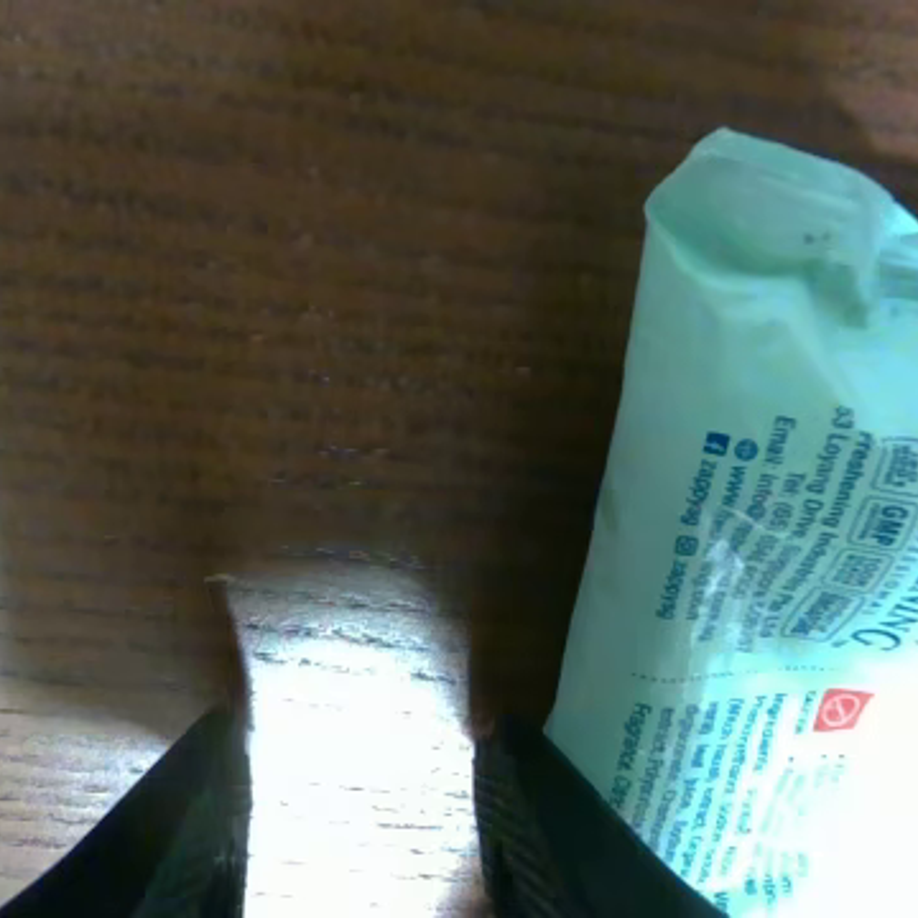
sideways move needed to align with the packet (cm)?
5.7 cm to the right
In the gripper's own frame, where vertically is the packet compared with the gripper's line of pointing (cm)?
0.6 cm up
